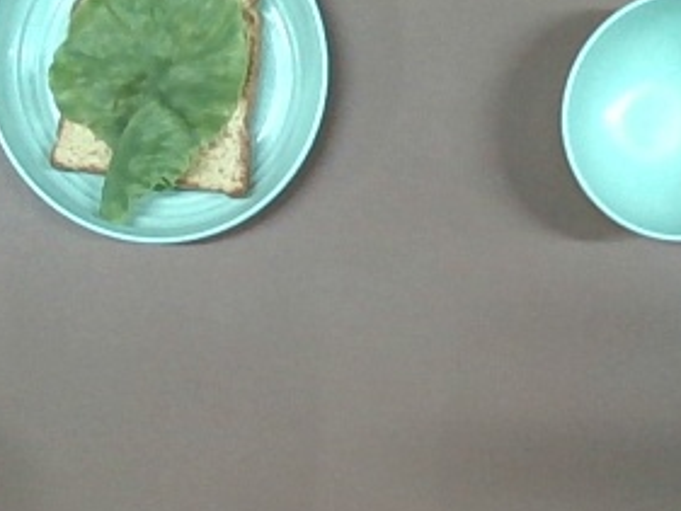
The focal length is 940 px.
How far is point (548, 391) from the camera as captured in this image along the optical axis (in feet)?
1.884

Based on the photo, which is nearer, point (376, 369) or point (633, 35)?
point (633, 35)

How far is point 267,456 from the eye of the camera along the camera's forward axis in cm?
58.3

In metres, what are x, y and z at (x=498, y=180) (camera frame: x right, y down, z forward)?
(0.095, -0.044, 0.571)

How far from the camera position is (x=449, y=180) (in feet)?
1.876

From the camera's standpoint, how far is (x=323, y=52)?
54.1cm

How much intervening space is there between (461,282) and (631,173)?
11.8 cm

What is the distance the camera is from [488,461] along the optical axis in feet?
1.894

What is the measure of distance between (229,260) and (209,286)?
20mm

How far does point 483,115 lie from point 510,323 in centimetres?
12.7

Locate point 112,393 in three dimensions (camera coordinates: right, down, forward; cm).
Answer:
(-14.2, 8.7, 58.6)

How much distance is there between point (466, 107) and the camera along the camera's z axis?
56.9 centimetres

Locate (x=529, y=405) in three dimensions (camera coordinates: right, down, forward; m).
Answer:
(0.117, 0.094, 0.575)

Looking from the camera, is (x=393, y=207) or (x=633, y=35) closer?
(x=633, y=35)

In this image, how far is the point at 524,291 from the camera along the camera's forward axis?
22.55 inches

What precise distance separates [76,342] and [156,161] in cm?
13.2

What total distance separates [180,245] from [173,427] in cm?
11.4

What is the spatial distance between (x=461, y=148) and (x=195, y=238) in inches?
6.59

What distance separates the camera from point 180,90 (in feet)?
1.774

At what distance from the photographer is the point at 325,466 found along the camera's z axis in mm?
581
